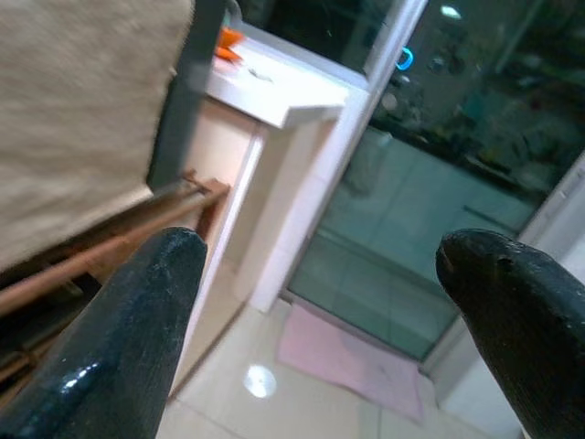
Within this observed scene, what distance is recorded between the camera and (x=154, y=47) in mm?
321

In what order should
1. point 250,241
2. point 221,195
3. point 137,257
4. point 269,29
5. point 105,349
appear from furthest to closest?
point 269,29
point 250,241
point 221,195
point 137,257
point 105,349

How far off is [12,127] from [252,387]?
945 mm

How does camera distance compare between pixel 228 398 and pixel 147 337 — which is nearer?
pixel 147 337

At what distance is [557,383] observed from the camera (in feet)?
0.216

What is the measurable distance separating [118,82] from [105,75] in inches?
0.64

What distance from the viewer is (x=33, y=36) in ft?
0.718

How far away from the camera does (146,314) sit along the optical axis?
0.066 metres

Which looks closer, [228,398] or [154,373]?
[154,373]

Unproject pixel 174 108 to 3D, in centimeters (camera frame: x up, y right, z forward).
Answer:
(11.7, -12.9, 39.9)

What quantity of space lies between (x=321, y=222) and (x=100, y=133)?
104.2 centimetres

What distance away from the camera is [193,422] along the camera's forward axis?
0.887m

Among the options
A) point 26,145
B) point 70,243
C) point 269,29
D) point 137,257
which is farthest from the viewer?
point 269,29

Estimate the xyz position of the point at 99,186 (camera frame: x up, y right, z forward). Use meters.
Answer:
(0.028, -0.177, 0.335)

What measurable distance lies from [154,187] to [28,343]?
218mm

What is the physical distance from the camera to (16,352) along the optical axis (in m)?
0.389

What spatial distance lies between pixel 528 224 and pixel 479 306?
1225mm

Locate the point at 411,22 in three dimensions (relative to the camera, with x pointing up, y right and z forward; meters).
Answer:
(0.531, 0.326, 1.000)

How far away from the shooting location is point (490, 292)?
0.079 metres

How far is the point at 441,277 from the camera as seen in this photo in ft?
0.328

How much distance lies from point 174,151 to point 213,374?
2.475ft

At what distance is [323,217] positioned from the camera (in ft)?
4.257

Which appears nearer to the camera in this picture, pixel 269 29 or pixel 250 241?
pixel 250 241
